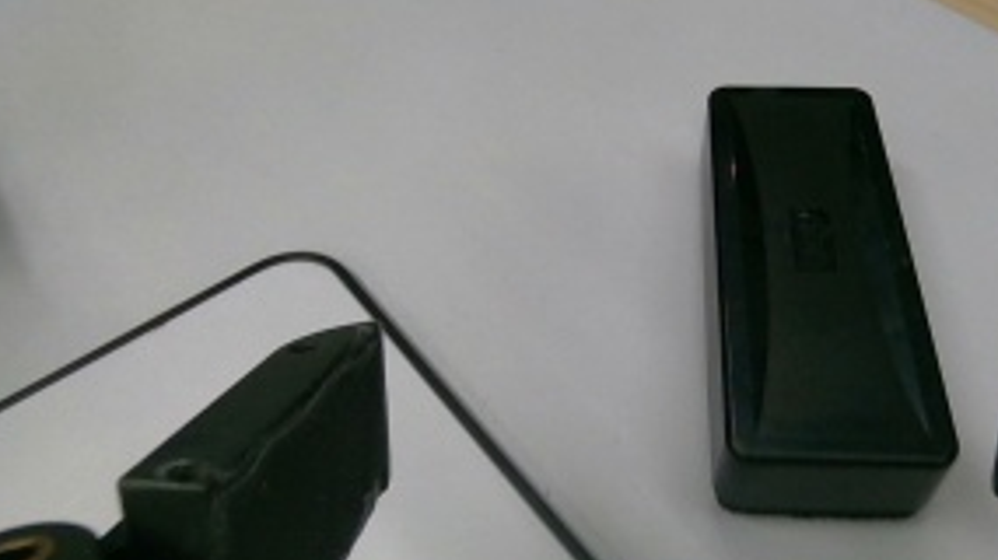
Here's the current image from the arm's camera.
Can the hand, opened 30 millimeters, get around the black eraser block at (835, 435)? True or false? False.
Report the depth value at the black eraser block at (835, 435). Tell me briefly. About 158 millimeters from the camera.
